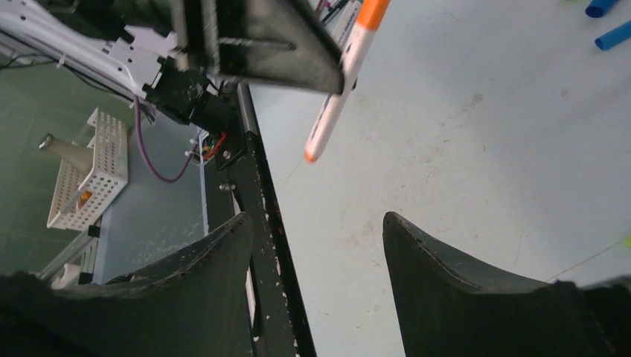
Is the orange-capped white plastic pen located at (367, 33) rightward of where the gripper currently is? yep
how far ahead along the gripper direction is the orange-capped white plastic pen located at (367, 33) Around 80 mm to go.
